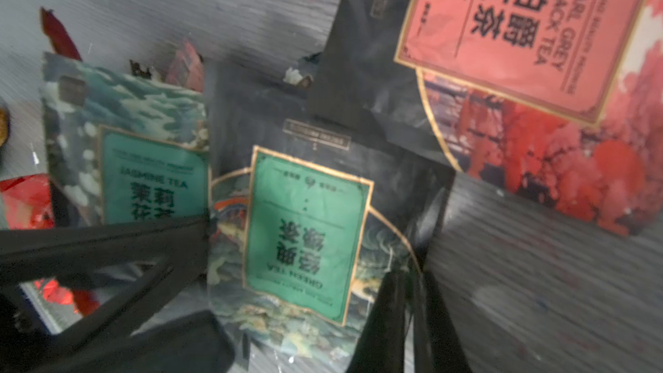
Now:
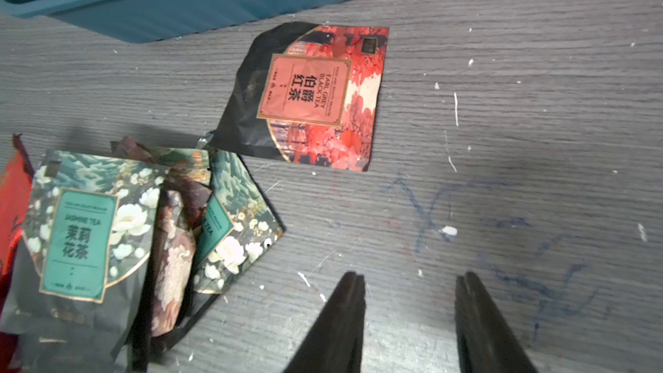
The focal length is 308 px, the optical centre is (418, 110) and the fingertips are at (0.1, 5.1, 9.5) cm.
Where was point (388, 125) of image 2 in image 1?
out of view
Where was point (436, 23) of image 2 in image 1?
out of view
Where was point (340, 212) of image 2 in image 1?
[552, 288]
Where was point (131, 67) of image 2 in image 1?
out of view
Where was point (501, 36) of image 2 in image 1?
out of view
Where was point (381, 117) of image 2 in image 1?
out of view
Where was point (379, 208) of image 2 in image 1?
[653, 320]
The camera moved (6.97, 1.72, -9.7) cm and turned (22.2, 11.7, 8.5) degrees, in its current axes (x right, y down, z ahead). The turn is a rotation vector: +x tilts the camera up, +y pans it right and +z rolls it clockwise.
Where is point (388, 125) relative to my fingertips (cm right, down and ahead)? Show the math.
Same point in image 1: out of view, so can't triangulate
Estimated depth ≈ 16.7 cm
Right of the camera = (x - centre x) × depth / focal length = (388 - 418) × 16.7 / 308 = -1.6 cm
Down from the camera = (y - centre y) × depth / focal length = (125 - 110) × 16.7 / 308 = 0.8 cm
Offset = (right, down, depth) - fingertips = (-1.6, 0.8, 16.7) - (0.1, 5.1, 9.5) = (-1.7, -4.3, 7.2) cm
Between the fingers? no
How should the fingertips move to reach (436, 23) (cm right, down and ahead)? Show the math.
Same point in image 1: out of view, so can't triangulate
Estimated depth ≈ 17.2 cm
Right of the camera ≈ 1.0 cm
Down from the camera ≈ -4.5 cm
Offset = (right, down, depth) - fingertips = (1.0, -4.5, 17.2) - (0.1, 5.1, 9.5) = (0.9, -9.6, 7.7) cm
Between the fingers? no
